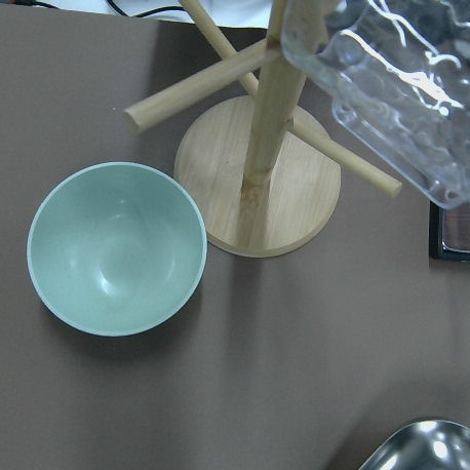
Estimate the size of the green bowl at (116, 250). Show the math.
Real size ≈ 13.3 cm
Edge pixels: (27, 248), (205, 248)
Apparent size = 205 - 27 = 178 px
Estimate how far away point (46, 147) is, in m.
0.428
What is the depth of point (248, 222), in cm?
41.5
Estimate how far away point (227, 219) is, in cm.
41.5
